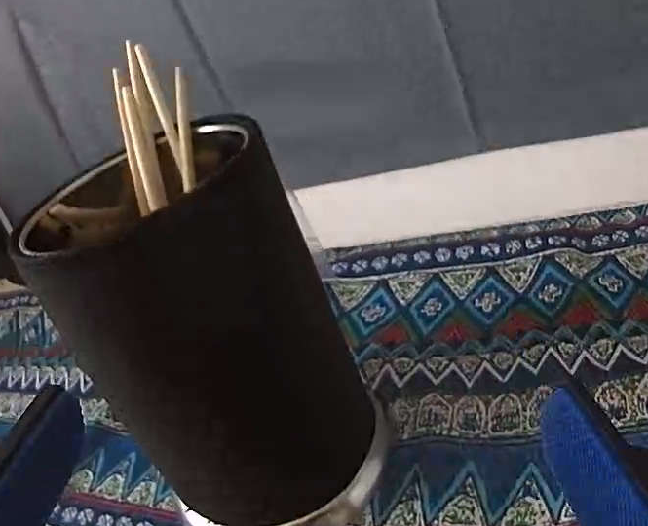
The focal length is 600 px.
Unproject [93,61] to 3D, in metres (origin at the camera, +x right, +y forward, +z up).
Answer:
(-0.222, 0.523, 0.192)

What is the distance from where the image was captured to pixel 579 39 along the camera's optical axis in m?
0.395

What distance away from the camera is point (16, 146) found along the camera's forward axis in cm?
62.1

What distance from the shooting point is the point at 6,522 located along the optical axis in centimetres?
7.7

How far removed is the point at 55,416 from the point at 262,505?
0.534 ft

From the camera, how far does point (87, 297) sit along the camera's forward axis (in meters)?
0.185

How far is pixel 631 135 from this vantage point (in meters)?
0.427

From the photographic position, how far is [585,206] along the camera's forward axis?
39.7 centimetres

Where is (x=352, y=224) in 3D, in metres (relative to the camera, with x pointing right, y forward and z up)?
(0.025, 0.534, 0.034)

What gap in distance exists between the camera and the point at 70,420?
0.105 m

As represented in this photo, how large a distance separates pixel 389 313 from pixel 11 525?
0.304 meters

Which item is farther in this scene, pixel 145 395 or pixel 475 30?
pixel 475 30

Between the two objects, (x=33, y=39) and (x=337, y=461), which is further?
(x=33, y=39)

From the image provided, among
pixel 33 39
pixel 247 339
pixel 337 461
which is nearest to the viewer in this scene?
pixel 247 339

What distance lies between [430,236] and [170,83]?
276 mm

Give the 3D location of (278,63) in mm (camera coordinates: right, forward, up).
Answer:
(-37, 476, 165)

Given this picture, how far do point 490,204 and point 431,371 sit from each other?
18.1 centimetres

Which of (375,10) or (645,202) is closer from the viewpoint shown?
(645,202)

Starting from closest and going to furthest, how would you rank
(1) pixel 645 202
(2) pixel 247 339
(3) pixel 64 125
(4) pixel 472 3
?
(2) pixel 247 339
(1) pixel 645 202
(4) pixel 472 3
(3) pixel 64 125

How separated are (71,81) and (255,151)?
1.420ft

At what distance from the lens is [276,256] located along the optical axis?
0.211 metres

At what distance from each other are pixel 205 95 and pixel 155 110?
272 millimetres

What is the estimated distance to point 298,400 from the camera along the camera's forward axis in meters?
0.228
